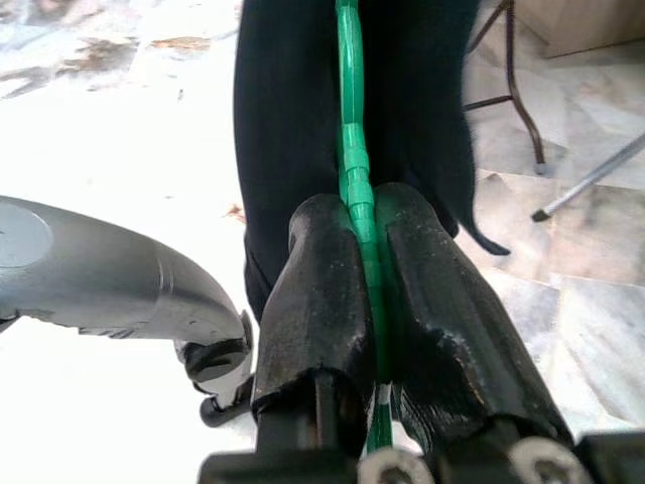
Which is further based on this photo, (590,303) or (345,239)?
(590,303)

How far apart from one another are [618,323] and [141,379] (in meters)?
1.032

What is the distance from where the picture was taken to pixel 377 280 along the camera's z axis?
2.84 inches

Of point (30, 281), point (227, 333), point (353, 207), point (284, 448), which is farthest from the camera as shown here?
point (227, 333)

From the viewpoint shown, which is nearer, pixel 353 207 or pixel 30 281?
pixel 353 207

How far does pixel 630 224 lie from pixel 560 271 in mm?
243

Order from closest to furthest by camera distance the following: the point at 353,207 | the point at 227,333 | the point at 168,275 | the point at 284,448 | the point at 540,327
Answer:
1. the point at 284,448
2. the point at 353,207
3. the point at 168,275
4. the point at 227,333
5. the point at 540,327

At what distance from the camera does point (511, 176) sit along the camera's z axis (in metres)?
1.087

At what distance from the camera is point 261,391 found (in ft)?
0.217

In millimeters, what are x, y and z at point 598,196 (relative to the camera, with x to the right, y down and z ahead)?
(713, -107, 1037)

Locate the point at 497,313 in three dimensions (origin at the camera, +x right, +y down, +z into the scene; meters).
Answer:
(0.028, 0.012, 0.066)

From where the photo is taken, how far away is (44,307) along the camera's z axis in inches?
10.94

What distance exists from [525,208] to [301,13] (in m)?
1.069

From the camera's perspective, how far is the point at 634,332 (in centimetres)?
84.3

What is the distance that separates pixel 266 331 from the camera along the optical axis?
2.53 inches

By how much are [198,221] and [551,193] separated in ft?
3.110

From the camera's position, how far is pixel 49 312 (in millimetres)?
283

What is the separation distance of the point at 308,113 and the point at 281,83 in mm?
10

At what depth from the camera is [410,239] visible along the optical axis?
2.73 inches

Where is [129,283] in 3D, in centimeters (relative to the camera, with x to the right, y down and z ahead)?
(-15.3, 3.7, 31.9)

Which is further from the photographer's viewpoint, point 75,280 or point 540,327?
point 540,327

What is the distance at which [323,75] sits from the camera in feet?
0.318

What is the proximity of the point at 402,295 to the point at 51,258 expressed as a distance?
28.8 cm
